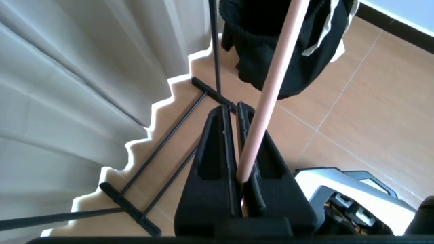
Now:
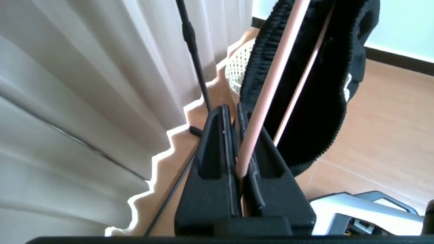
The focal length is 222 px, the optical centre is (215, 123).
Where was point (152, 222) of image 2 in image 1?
[146, 166]
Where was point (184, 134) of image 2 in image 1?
[185, 84]
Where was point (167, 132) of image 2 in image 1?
[168, 80]
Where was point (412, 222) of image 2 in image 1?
[389, 204]
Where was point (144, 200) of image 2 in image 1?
[141, 146]
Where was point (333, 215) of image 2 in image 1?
[318, 186]
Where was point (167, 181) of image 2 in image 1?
[163, 129]
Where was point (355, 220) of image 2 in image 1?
[337, 194]
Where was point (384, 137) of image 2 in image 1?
[386, 121]
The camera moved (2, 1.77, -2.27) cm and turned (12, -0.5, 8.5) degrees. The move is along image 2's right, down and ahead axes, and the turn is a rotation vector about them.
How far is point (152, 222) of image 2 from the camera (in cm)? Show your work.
Same point in image 1: (146, 166)
Lens distortion: small
Without the rotation = (146, 166) rotated by (-12, 0.5, -8.5) degrees = (154, 227)
Disparity in y = 227 - 222 = 5 px, too small to triangulate
Depth by eye ≈ 121.7 cm
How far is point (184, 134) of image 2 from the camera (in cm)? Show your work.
Same point in image 1: (185, 84)
Lens distortion: small
Without the rotation = (185, 84) rotated by (-12, 0.5, -8.5) degrees = (185, 135)
Disparity in x = 185 - 184 = 1 px, too small to triangulate
Depth by eye ≈ 144.2 cm
